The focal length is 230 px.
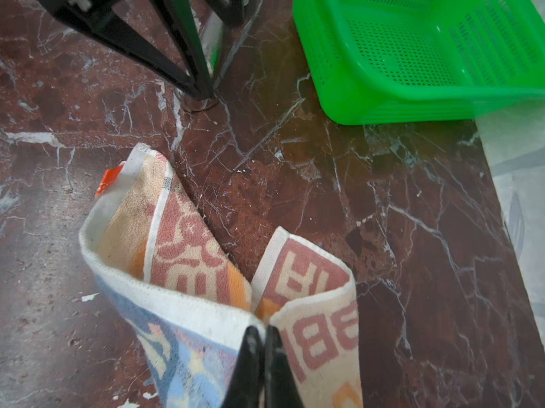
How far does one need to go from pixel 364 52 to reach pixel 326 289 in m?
0.33

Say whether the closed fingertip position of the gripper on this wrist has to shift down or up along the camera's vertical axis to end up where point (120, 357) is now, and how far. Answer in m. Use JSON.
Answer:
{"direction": "down", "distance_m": 0.061}

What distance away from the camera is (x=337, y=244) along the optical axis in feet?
0.86

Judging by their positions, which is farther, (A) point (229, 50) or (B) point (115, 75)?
(A) point (229, 50)

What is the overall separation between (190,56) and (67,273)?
181 millimetres

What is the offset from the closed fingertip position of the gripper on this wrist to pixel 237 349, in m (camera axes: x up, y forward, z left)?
(-0.018, 0.022, 0.011)

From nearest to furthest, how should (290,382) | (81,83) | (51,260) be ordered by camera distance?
1. (290,382)
2. (51,260)
3. (81,83)

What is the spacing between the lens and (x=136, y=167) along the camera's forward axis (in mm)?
204

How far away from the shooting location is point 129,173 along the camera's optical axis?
0.658 ft

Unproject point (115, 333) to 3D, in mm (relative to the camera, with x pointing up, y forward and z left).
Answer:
(-96, 174, 124)

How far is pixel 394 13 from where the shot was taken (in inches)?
16.24

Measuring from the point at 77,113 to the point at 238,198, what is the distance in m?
0.17

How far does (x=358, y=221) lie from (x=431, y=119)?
198 millimetres

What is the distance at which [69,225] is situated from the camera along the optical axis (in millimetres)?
183

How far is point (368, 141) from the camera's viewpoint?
1.055 ft

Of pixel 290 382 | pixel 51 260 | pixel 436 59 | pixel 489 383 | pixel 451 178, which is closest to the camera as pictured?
pixel 290 382

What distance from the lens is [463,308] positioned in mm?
295

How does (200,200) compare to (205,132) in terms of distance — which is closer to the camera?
(200,200)

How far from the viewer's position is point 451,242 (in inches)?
12.59

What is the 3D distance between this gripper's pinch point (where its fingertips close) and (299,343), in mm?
137

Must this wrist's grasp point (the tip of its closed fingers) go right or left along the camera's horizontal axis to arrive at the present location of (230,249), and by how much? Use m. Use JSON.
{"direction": "left", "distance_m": 0.034}

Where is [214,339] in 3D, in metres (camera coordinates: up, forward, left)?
(-0.070, 0.126, 0.032)

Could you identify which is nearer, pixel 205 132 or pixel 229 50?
pixel 205 132

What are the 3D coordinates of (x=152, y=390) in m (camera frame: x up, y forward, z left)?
(-0.136, 0.172, 0.094)

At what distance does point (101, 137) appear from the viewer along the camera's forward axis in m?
0.21

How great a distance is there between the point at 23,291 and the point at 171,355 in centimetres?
12.5

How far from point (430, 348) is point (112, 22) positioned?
0.38 metres
